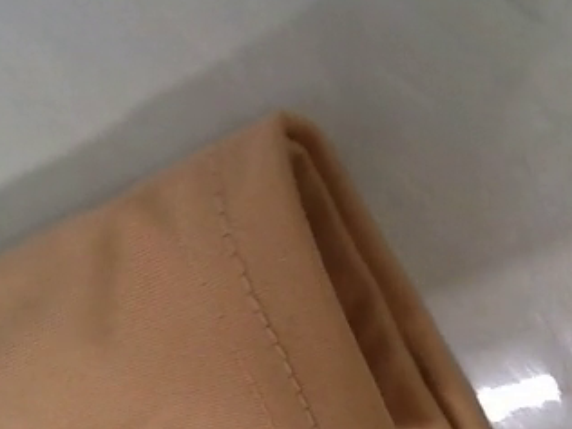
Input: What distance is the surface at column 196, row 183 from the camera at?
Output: 118 mm
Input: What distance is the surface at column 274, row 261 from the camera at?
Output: 120 mm
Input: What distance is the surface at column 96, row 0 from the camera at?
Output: 113 mm
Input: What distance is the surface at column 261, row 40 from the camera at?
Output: 110 mm
